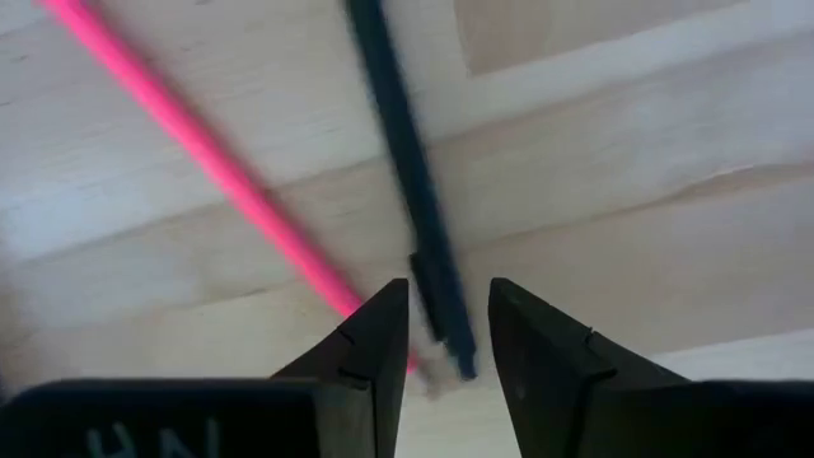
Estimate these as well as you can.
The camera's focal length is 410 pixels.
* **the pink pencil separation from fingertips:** 6 centimetres.
